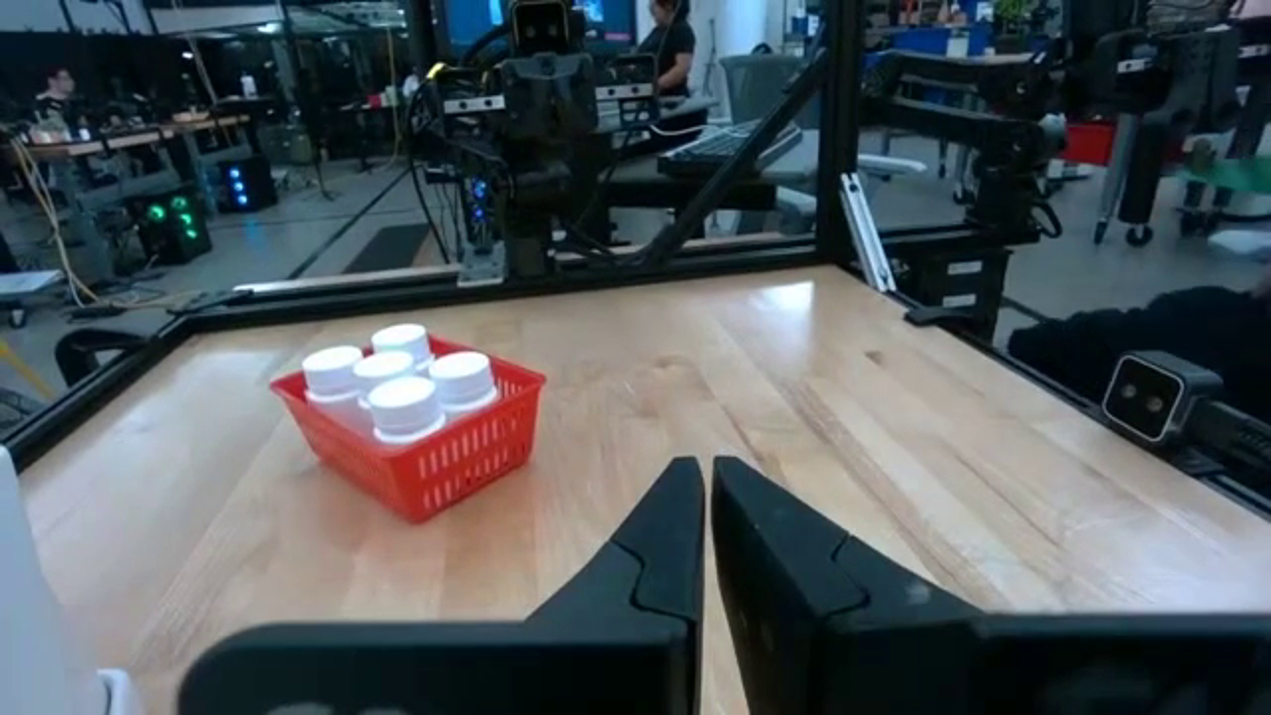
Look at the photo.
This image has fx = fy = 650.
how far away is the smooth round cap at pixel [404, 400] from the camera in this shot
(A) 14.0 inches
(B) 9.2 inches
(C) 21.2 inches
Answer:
A
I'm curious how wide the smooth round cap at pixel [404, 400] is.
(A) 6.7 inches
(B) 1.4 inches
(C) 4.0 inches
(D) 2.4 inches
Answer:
B
